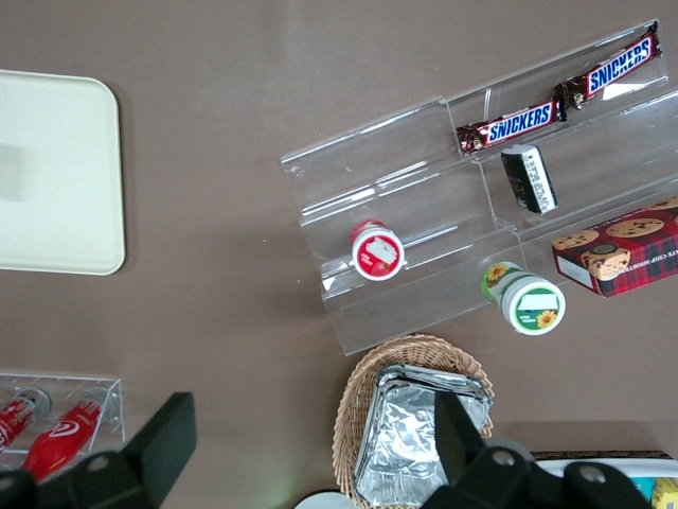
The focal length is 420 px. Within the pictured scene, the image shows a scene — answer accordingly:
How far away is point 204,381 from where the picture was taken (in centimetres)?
62.8

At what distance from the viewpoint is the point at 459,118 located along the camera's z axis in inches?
21.46

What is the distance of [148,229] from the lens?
0.573 metres

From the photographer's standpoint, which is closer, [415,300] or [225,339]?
[415,300]

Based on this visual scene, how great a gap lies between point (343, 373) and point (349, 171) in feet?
0.984

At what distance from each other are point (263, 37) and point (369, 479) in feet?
1.920

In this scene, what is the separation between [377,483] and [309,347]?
20.2 centimetres

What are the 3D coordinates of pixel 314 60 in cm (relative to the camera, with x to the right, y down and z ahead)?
(-3.9, -23.7, 52.6)

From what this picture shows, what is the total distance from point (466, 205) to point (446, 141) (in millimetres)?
90

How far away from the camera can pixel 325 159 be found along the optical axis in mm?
550

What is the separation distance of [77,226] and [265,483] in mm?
472

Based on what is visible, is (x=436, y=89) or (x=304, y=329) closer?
(x=436, y=89)

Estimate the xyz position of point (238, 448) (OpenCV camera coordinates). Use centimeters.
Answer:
(-16.5, 30.4, 65.4)

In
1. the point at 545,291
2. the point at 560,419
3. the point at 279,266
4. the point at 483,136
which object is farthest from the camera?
the point at 560,419

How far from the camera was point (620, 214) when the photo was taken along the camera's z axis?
1.797 feet

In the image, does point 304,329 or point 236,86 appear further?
point 304,329

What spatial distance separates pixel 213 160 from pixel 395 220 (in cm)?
25.4

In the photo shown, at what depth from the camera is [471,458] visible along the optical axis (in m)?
0.105

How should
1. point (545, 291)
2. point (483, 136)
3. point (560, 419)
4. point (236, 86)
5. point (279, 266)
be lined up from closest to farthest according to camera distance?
point (545, 291) → point (483, 136) → point (236, 86) → point (279, 266) → point (560, 419)

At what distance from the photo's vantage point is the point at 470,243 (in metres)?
0.572

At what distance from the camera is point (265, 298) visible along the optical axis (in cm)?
60.0

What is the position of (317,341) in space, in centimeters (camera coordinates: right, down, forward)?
(-4.2, 13.3, 61.8)

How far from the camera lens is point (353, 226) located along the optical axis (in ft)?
1.868
